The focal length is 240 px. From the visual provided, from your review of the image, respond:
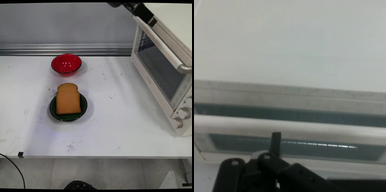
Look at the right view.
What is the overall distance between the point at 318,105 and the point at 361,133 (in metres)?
0.073

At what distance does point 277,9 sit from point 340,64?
0.153 metres

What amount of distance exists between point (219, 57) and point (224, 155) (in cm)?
24.3

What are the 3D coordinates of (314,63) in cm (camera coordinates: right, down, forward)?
(3.5, -4.6, 34.1)

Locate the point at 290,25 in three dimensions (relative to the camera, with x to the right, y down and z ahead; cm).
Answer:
(0.2, -11.3, 38.7)

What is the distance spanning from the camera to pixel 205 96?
0.346 meters

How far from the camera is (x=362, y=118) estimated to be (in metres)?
0.357

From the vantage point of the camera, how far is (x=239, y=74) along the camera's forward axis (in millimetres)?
329

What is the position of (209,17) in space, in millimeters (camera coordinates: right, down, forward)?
(-129, -126, 394)

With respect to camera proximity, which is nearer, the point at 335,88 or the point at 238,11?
the point at 335,88

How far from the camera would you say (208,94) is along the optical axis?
0.342 metres

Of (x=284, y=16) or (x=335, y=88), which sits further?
(x=284, y=16)

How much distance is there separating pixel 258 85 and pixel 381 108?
17.3cm

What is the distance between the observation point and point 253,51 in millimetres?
354

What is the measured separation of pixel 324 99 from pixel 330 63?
52mm

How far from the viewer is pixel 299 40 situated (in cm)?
36.8

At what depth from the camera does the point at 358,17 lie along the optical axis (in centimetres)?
40.0

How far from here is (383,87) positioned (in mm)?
320

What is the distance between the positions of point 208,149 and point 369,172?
344mm

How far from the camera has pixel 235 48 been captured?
356 mm
